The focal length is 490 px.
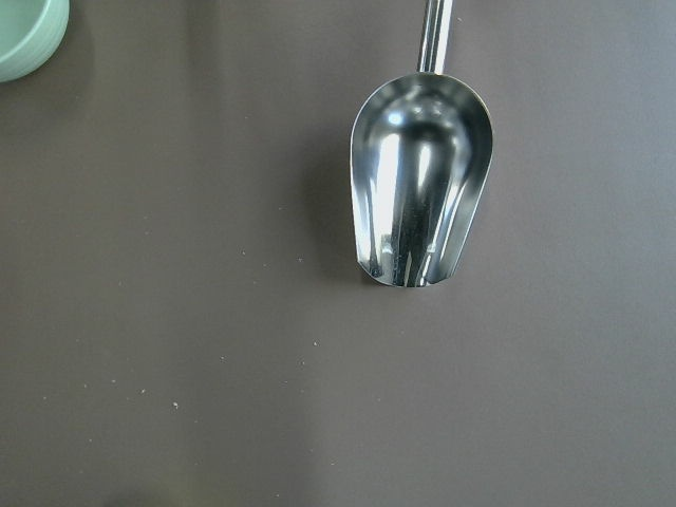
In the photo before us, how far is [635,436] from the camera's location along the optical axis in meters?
0.34

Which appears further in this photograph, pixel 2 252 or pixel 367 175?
pixel 2 252

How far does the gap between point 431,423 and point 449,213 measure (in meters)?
0.15

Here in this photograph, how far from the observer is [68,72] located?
39.3 centimetres

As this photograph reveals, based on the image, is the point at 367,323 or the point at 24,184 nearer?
the point at 367,323

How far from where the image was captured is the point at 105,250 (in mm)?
376

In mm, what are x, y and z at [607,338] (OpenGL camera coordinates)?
(191, -62, -346)

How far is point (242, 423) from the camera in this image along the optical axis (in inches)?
14.05

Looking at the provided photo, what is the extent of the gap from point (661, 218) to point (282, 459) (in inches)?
12.80

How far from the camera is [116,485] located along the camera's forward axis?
0.36 metres

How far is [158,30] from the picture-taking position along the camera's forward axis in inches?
15.42

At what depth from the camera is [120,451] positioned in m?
0.36

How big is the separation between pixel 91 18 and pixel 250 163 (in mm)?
182

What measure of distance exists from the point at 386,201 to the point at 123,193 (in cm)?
20.4

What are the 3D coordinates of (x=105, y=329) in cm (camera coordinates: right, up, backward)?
(-17.8, -5.9, -37.0)

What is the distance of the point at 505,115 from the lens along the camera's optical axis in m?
0.37

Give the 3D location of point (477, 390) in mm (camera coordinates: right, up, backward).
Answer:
(99, -99, -348)

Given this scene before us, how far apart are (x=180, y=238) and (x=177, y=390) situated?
0.11m

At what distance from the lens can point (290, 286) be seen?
0.36m

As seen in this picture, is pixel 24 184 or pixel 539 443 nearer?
pixel 539 443

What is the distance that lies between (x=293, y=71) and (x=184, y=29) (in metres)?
0.10
